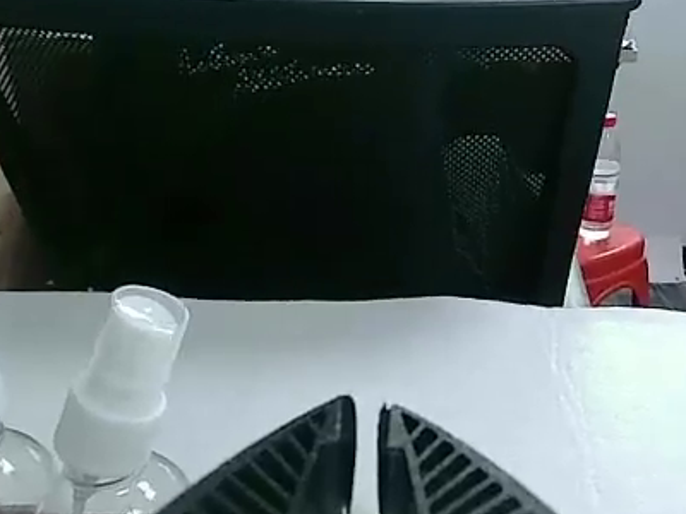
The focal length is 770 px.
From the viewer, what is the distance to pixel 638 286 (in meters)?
1.42

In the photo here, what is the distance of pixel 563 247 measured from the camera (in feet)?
1.94

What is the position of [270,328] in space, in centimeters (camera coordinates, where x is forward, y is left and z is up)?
(46.6, 4.4, -4.3)

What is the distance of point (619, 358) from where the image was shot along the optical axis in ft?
1.39

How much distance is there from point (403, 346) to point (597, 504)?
0.507 ft

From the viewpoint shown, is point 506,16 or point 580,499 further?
point 506,16

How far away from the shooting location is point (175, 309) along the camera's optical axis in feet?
0.61

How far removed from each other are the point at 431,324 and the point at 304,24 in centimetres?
18.8

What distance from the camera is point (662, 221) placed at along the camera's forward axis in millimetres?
2087

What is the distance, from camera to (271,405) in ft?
1.29

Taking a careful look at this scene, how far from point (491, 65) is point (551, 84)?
0.139 feet

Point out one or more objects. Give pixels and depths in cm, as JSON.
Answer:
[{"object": "black chair", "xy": [268, 117], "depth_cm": 52.2}]

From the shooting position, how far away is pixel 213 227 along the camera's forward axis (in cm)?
58.6

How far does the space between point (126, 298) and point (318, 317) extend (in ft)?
0.98

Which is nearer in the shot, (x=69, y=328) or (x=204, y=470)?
(x=204, y=470)

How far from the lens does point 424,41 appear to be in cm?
45.3

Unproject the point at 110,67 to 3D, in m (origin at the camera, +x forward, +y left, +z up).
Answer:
(0.512, 0.145, 0.119)
